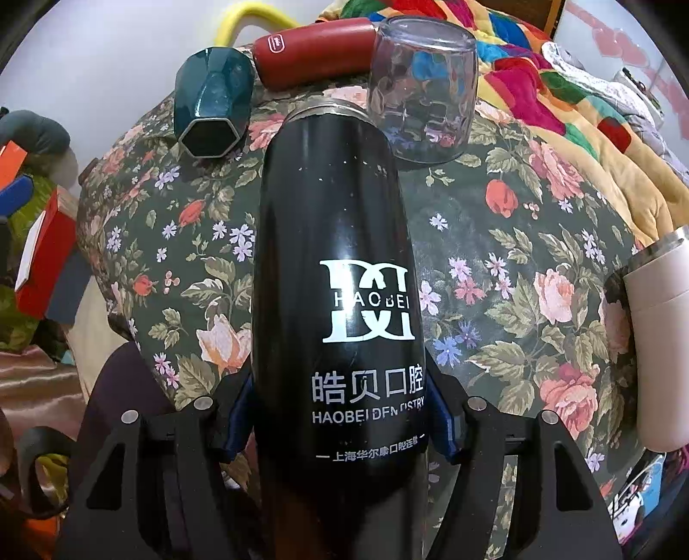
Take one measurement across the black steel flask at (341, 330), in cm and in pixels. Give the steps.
Physical size ≈ 5.4 cm
Opposite edges: (253, 335), (421, 326)
Size in the image = √((421 - 253)² + (335 - 326)²) = 168 px
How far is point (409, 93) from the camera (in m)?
0.110
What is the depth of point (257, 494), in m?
0.110
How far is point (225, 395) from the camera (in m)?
0.079
